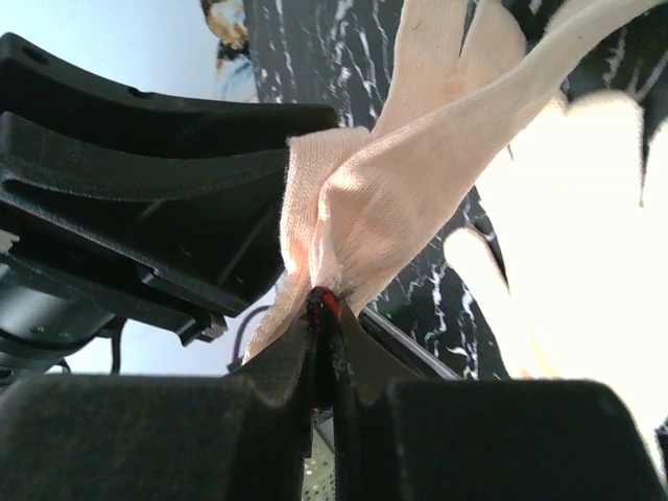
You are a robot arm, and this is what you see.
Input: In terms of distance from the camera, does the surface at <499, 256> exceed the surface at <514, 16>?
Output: yes
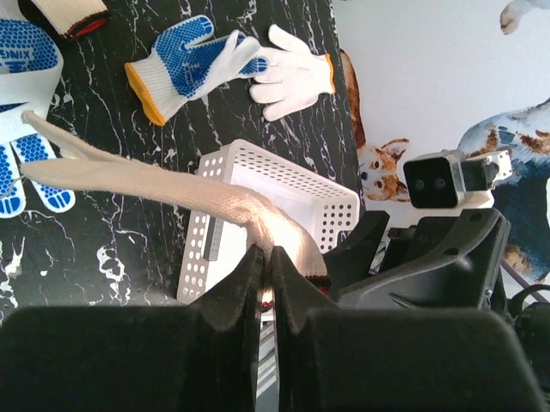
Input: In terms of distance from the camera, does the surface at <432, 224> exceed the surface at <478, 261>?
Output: yes
